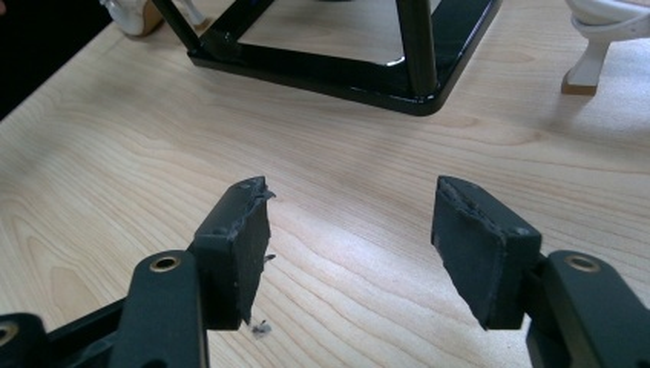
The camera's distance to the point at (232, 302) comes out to 7.2 cm.
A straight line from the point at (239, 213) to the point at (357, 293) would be 10.9 cm long.
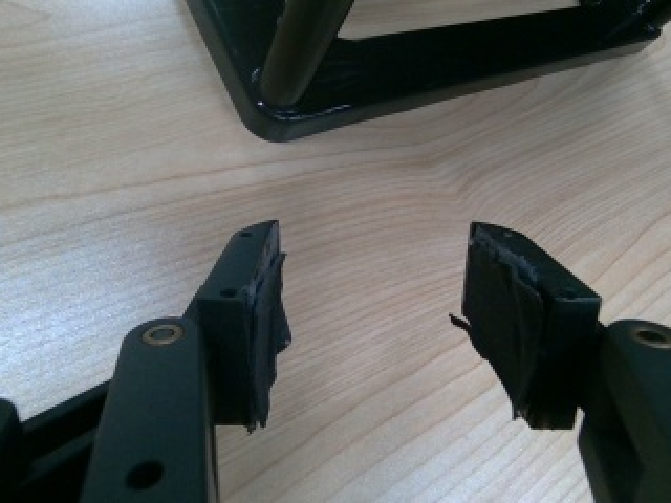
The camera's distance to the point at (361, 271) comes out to 15.8 cm.
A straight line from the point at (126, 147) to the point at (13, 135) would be 3.0 cm long.
